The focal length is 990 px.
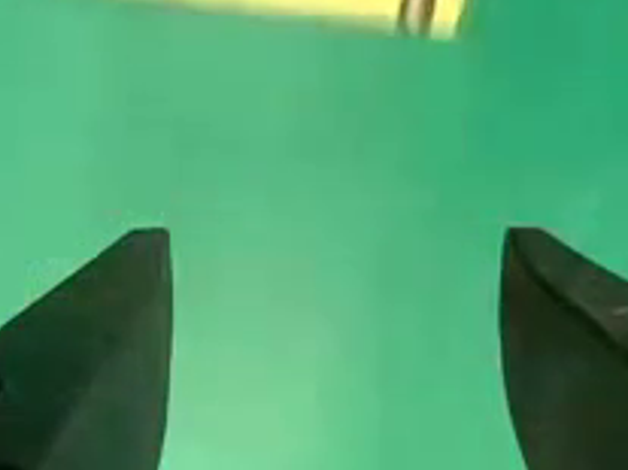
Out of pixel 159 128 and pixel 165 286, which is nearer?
pixel 165 286

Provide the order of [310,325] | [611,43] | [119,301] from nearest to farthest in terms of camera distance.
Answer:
[119,301] < [611,43] < [310,325]

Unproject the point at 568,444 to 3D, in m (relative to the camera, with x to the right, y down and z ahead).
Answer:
(0.023, 0.018, 0.092)

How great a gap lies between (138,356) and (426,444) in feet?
0.448

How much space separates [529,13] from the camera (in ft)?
0.612

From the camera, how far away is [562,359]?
0.301 ft

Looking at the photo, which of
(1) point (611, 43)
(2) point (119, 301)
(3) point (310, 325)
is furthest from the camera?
(3) point (310, 325)

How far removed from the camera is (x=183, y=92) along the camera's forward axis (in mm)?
196

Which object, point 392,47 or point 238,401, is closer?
point 392,47

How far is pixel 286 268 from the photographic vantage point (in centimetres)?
20.4

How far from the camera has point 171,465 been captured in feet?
0.716

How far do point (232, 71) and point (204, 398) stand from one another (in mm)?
70

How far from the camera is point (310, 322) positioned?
0.207 m

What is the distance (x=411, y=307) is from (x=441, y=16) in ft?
0.195

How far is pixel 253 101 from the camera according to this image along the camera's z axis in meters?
0.196

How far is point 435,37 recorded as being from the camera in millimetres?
189

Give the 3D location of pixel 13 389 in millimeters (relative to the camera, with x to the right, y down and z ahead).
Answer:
(-21, 11, 70)

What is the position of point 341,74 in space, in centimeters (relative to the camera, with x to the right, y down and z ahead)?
(0.5, -3.2, 19.3)

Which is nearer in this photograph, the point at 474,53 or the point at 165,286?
the point at 165,286

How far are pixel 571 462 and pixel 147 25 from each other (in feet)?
0.432

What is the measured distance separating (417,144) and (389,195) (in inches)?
0.46

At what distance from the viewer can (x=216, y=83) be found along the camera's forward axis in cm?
19.5

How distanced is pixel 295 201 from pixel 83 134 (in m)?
0.046
